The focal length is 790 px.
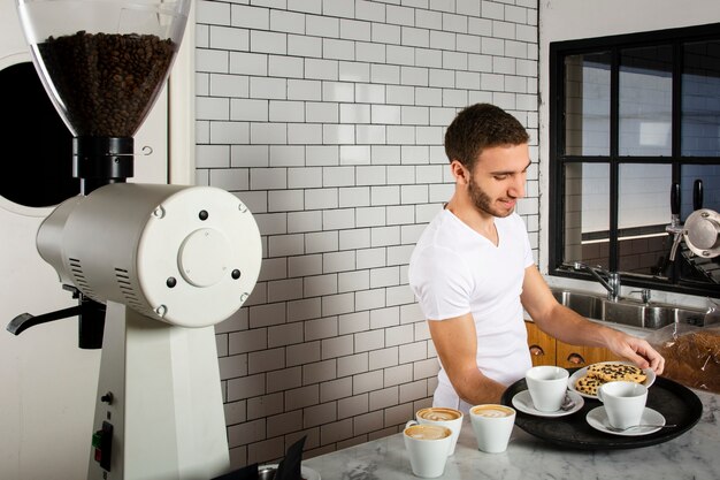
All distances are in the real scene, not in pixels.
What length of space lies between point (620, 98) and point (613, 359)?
4.40 feet

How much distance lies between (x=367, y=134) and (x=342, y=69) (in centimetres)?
31

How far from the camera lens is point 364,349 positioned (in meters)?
3.63

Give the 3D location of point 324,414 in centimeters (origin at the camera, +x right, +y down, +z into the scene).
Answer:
(-16, 78, 351)

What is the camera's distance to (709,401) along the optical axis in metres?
2.23

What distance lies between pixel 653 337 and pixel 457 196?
3.34 ft

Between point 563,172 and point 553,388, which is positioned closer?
point 553,388

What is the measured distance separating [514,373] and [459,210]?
1.89 ft

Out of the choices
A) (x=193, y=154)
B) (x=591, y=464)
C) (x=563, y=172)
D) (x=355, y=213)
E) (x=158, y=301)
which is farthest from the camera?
(x=563, y=172)

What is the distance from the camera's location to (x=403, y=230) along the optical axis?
12.3 ft

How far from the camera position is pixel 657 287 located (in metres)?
3.87

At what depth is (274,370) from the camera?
10.9 feet

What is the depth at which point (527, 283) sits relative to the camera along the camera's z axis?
2.88 meters

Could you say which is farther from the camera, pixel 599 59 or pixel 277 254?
pixel 599 59

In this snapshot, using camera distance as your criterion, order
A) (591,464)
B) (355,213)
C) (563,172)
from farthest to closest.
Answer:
(563,172) > (355,213) > (591,464)

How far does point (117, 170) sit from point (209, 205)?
1.15 ft

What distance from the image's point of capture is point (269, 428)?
3.32m

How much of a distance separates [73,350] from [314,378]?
1.09 meters

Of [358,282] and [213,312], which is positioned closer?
[213,312]

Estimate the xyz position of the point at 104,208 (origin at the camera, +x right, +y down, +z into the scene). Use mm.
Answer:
(-484, -59, 1493)

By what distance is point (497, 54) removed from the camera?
4.13 m

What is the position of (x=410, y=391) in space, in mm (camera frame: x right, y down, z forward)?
(244, 740, 3852)

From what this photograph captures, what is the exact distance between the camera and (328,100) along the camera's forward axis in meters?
3.43
